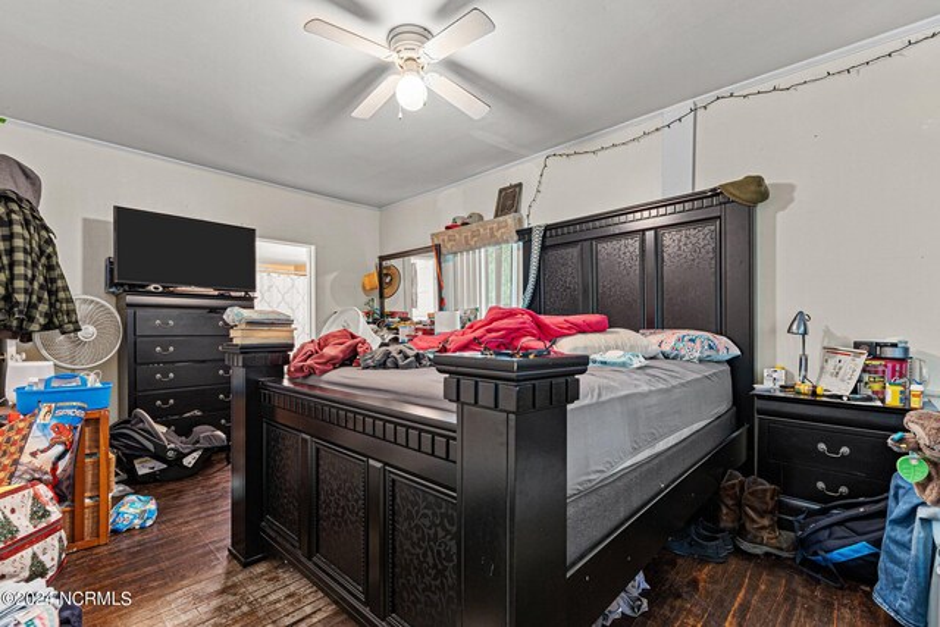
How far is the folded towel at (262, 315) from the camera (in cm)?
197.4
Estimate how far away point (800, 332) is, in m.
2.375
